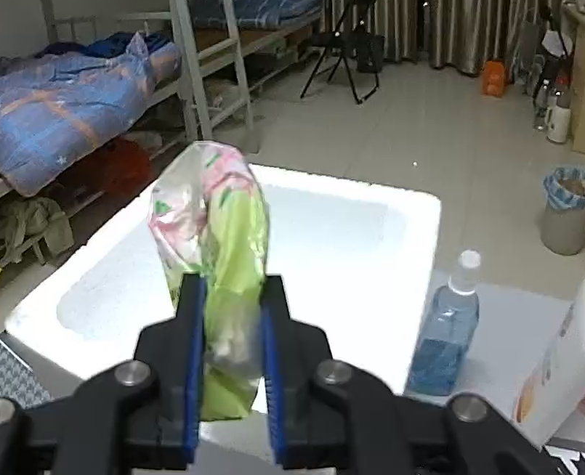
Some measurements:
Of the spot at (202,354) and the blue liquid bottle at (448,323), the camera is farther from the blue liquid bottle at (448,323).
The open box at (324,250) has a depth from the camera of 11.1 inches.
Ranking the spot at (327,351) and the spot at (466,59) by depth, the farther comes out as the spot at (466,59).
